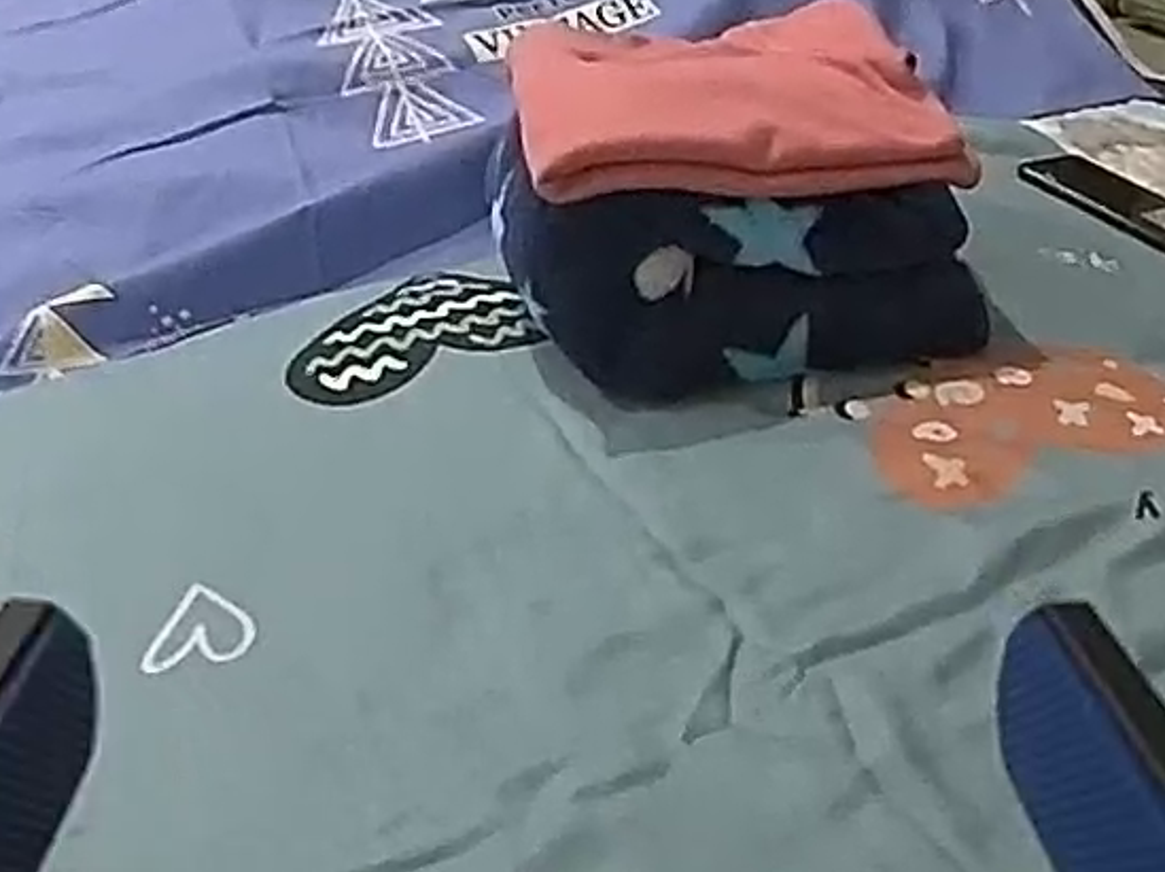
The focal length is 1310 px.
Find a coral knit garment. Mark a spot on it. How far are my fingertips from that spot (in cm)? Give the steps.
Where the fingertips would meet: pixel (536, 616), depth: about 13.1 cm
Coral knit garment: pixel (779, 109), depth: about 55.9 cm
Forward = object depth - fingertip depth = 55.9 - 13.1 = 42.8 cm
Right of the fingertips: about 10.5 cm
Down from the fingertips: about -10.7 cm
Straight-line distance = sqrt(forward^2 + right^2 + down^2) = sqrt(42.8^2 + 10.5^2 + (-10.7)^2) = 45.3 cm
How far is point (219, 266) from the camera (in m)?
0.844
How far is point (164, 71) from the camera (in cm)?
100.8
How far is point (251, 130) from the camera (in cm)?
95.3
